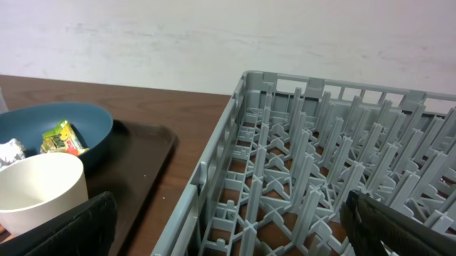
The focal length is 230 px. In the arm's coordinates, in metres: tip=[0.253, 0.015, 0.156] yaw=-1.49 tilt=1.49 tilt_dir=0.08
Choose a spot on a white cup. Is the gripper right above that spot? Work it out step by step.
White cup: at (39, 192)
Spot straight below the gripper: below the image
Gap right in the image: about -0.190 m
Gap up in the image: about 0.107 m
Image right, in the arm's axes = (cos(yaw), sin(yaw)) = (cos(-1.49), sin(-1.49)) = (0.081, -0.997)
Image up, in the arm's axes = (-sin(yaw), cos(yaw)) = (0.997, 0.081)
Move = gap right * image right + gap up * image up = -0.190 * (0.081, -0.997) + 0.107 * (0.997, 0.081) = (0.091, 0.198) m
Goal = tip + move = (0.253, 0.015) + (0.091, 0.198) = (0.344, 0.213) m
Length of the move = sqrt(0.091^2 + 0.198^2) = 0.218 m
Lined up (within 0.02 m)? 0.218 >= 0.02, so no
